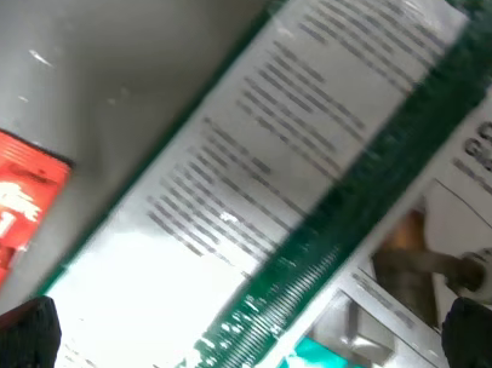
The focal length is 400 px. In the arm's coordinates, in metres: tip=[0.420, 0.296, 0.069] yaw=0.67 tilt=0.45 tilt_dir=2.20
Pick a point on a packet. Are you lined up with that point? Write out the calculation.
Packet: at (12, 176)
Spot straight below the gripper: (248, 279)
Gap right in the image ~ -0.084 m
Gap up in the image ~ 0.033 m
Image right, in the arm's axes = (cos(yaw), sin(yaw)) = (cos(0.67), sin(0.67)) = (0.784, 0.621)
Image up, in the arm's axes = (-sin(yaw), cos(yaw)) = (-0.621, 0.784)
Move = gap right * image right + gap up * image up = -0.084 * (0.784, 0.621) + 0.033 * (-0.621, 0.784) = (-0.086, -0.026) m
Target = tip + move = (0.420, 0.296) + (-0.086, -0.026) = (0.334, 0.270) m
Length of the move = sqrt((-0.086)**2 + (-0.026)**2) = 0.090 m
Lined up (within 0.02 m)? 0.090 >= 0.02, so no
